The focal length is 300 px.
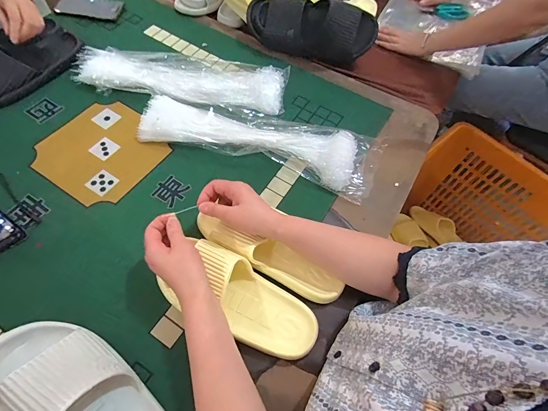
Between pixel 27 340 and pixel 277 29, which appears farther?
pixel 277 29

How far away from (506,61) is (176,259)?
122.5 cm

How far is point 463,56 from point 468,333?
81.8 cm

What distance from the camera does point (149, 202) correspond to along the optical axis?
55.2cm

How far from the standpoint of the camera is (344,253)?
0.446 meters

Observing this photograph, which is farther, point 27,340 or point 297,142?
point 297,142

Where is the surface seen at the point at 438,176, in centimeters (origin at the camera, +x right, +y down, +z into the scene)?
(55.6, -10.0, 102.1)

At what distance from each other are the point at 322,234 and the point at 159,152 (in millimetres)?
368

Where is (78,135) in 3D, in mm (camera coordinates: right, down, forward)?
(-399, -144, 617)

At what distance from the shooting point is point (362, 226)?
550 mm

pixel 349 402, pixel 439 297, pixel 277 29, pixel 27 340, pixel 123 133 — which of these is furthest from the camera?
pixel 277 29

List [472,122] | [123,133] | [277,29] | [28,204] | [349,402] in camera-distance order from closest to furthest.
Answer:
[349,402] < [28,204] < [123,133] < [277,29] < [472,122]

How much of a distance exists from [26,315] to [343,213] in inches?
20.80

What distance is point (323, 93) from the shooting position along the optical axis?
696 mm

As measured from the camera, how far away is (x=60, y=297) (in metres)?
0.466

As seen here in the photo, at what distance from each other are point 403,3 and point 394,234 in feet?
2.437

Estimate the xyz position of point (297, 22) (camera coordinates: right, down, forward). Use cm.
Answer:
(5.3, -42.5, 69.8)

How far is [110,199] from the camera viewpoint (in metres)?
0.548

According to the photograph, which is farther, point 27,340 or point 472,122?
point 472,122

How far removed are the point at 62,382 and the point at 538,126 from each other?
1140 millimetres

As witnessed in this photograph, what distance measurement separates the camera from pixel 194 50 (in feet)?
2.509

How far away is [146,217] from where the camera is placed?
21.08 inches

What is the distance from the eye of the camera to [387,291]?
44.5 centimetres
